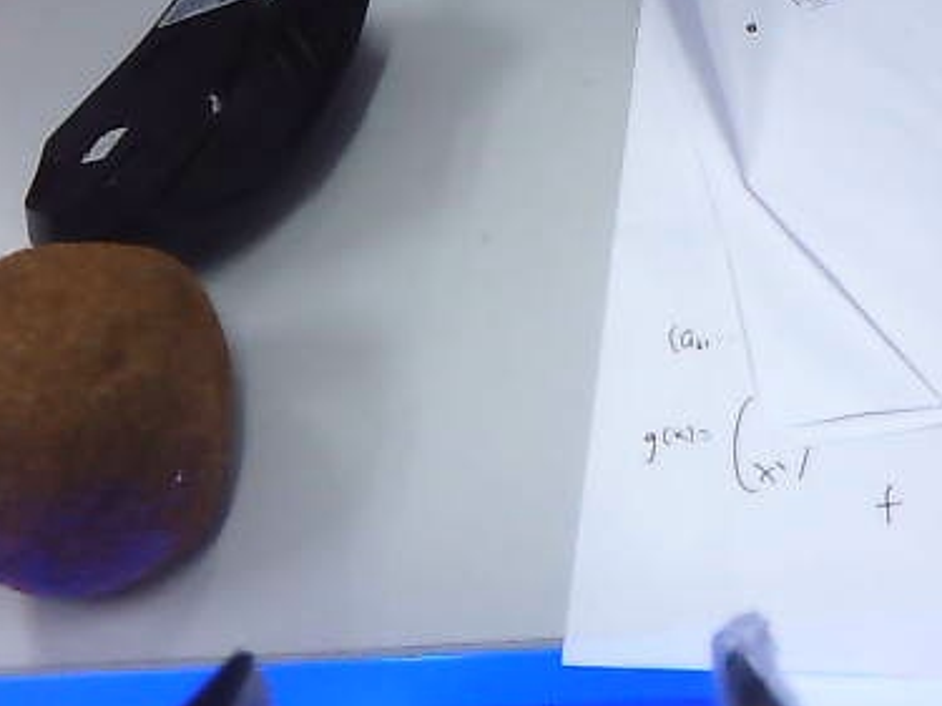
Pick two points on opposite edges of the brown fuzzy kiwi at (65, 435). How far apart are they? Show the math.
Physical size ≈ 6.5 cm
Opposite edges: (65, 244), (65, 594)
Size in pixels = 594 - 244 = 350 px
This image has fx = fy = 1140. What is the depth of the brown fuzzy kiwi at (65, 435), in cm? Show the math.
Distance from the camera = focal length * physical size / size in pixels = 1140 * 6.5 / 350 = 21.2 cm
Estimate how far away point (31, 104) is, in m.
0.348
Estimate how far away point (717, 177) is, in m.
0.286
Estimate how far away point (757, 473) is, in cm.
22.4
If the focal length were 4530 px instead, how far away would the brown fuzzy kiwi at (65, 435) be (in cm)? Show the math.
Distance from the camera = focal length * physical size / size in pixels = 4530 * 6.5 / 350 = 84.1 cm
